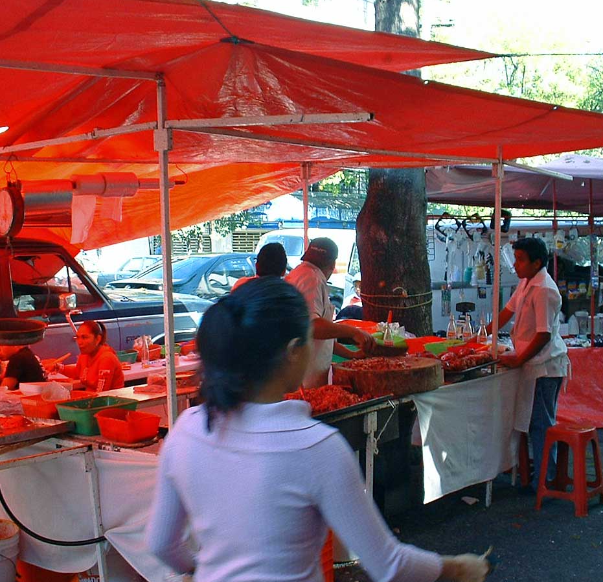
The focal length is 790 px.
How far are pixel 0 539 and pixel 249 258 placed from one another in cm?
1173

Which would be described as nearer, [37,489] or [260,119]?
[260,119]

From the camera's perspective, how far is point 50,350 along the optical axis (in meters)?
8.23

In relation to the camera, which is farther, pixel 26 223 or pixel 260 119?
pixel 26 223

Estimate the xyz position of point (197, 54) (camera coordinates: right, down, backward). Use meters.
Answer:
(-0.54, -1.24, -4.12)

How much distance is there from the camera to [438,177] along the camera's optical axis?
34.7 feet

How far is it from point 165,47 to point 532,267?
360cm

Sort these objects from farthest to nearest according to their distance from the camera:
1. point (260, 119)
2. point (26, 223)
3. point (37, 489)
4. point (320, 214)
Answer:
point (320, 214) > point (26, 223) > point (37, 489) > point (260, 119)

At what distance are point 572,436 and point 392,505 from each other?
4.82 ft

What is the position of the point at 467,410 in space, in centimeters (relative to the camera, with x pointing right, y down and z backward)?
(127, 91, -601)

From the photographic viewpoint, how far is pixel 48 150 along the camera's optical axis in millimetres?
6144

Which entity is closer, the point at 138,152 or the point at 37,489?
the point at 37,489

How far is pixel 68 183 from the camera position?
6.47m

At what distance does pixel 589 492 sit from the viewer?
6146mm

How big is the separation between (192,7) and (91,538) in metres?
2.92

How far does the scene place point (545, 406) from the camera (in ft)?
20.9

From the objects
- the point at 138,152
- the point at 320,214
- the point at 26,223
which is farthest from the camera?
the point at 320,214

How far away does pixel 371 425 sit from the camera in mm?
5102

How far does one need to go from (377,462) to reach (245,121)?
2.90 metres

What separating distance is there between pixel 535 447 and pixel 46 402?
3842mm

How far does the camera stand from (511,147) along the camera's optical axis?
682 centimetres

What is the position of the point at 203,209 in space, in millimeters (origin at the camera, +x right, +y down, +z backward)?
(-1146, -952, -9230)

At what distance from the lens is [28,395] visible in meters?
5.28
